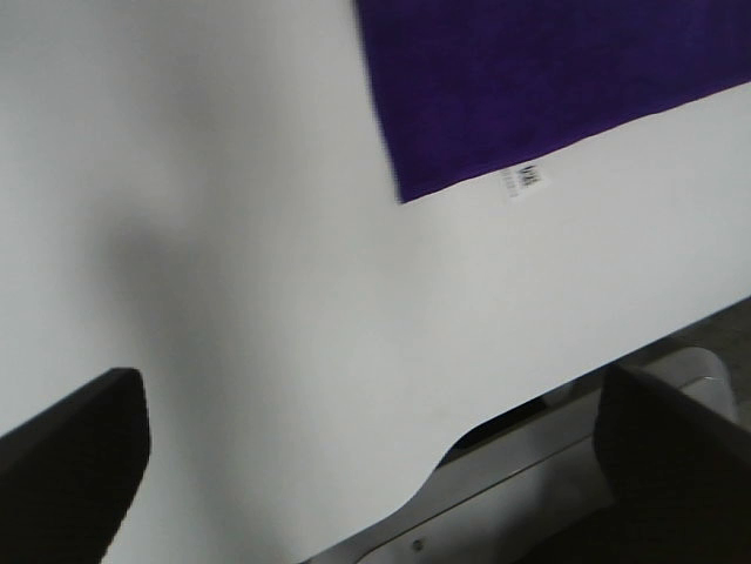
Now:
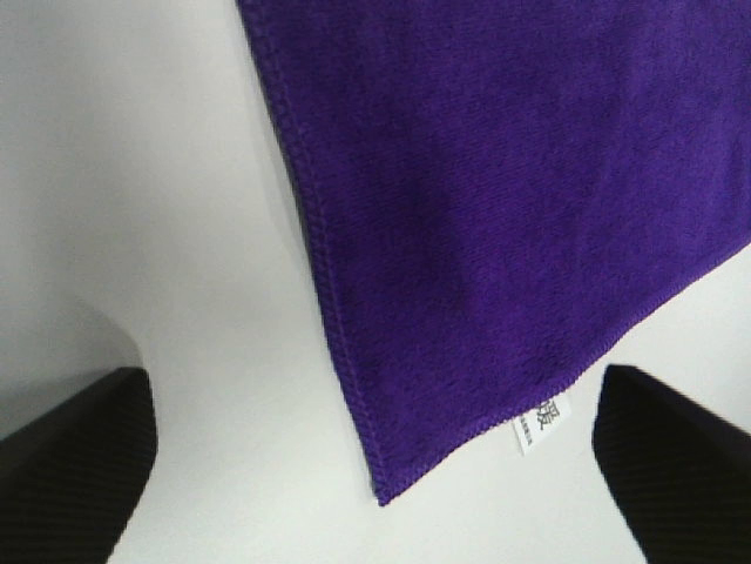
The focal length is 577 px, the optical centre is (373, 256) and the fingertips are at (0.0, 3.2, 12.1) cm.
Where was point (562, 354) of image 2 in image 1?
[537, 133]
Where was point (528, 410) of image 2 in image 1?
[510, 166]
